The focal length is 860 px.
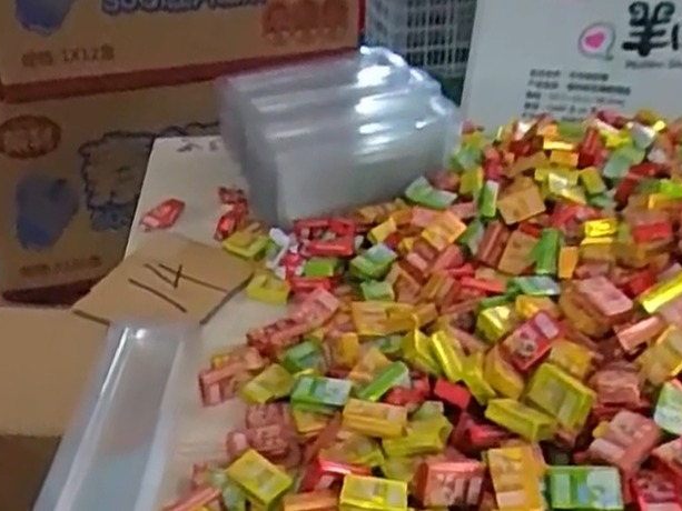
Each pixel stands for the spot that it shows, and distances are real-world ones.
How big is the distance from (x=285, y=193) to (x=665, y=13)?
491 mm

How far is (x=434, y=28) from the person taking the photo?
2.095m

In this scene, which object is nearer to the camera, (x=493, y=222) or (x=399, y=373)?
(x=399, y=373)

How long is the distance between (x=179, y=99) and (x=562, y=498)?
71.7 centimetres

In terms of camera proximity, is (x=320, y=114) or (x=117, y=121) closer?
(x=320, y=114)

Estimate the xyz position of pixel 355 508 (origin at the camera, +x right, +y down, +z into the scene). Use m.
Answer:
(0.006, 0.098, 0.332)

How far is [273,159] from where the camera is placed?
540mm

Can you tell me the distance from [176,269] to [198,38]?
0.521 meters

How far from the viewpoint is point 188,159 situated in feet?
2.197

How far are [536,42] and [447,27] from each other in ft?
3.620

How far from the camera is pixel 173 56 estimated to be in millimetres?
986

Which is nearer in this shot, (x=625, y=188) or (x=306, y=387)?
(x=306, y=387)

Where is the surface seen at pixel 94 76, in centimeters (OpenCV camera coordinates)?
(-27.5, -20.0, 94.2)

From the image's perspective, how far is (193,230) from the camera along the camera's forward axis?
0.571 meters

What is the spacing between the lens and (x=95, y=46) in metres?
0.992

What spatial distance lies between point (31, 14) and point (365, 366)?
2.420 feet

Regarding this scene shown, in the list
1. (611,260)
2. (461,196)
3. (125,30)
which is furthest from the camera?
(125,30)

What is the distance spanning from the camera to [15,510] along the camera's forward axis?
1008 millimetres

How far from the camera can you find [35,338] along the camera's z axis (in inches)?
36.43

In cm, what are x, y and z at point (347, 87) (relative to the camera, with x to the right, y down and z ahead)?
(0.5, -12.3, 62.4)

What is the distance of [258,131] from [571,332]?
0.847ft

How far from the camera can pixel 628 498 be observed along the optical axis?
331 mm

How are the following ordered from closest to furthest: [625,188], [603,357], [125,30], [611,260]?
[603,357], [611,260], [625,188], [125,30]
